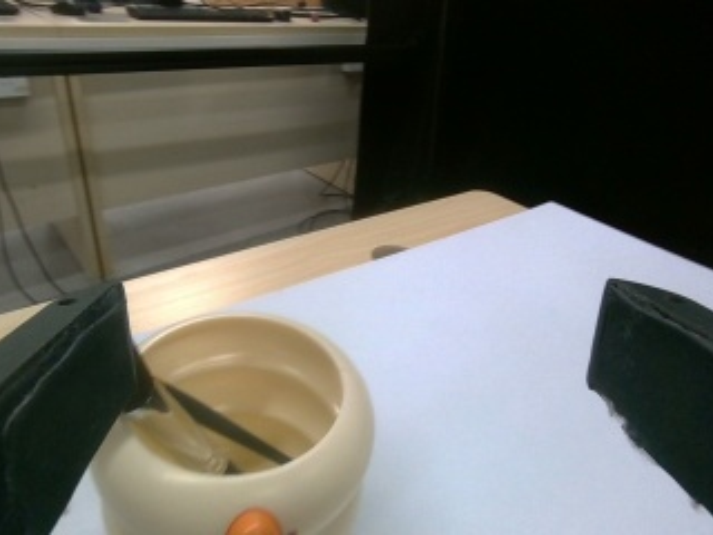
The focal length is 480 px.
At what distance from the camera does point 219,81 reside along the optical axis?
143.6 centimetres

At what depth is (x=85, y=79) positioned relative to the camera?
117.7 centimetres

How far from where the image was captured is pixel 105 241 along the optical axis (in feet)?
4.55

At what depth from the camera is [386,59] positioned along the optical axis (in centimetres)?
131.7

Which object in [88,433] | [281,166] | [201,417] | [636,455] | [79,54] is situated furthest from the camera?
[281,166]

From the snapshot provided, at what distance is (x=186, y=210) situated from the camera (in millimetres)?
1730

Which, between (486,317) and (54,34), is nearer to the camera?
(486,317)

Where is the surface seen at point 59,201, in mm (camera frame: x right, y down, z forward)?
(-814, -180, 1243)

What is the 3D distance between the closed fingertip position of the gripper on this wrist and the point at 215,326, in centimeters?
10.7

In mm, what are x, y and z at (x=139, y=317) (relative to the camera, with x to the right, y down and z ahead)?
(-173, 40, 368)

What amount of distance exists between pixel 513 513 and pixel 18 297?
4.874ft

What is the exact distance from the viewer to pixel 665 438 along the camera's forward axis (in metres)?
0.08

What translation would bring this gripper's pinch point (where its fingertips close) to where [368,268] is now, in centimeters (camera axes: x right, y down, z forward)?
(1.0, -0.5, 32.4)

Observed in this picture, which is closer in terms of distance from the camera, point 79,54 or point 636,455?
point 636,455

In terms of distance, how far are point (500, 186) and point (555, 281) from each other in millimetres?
993

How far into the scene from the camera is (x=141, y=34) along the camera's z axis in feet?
3.94

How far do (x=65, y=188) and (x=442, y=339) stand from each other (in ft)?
4.12

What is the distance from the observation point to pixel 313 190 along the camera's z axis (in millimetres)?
2195

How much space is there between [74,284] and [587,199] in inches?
56.31

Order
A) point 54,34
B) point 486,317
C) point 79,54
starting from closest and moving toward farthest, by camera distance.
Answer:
1. point 486,317
2. point 79,54
3. point 54,34

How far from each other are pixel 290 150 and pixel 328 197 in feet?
1.64

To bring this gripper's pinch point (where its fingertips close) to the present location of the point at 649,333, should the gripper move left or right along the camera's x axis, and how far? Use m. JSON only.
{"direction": "right", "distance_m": 0.047}

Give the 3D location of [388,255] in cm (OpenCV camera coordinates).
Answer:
(3.0, -1.2, 46.4)

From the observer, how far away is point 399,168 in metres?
1.55

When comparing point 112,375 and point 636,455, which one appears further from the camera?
point 636,455

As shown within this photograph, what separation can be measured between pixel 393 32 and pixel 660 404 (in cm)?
139.8

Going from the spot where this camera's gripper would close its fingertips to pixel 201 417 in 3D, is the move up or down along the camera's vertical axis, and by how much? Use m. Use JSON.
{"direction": "down", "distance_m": 0.053}
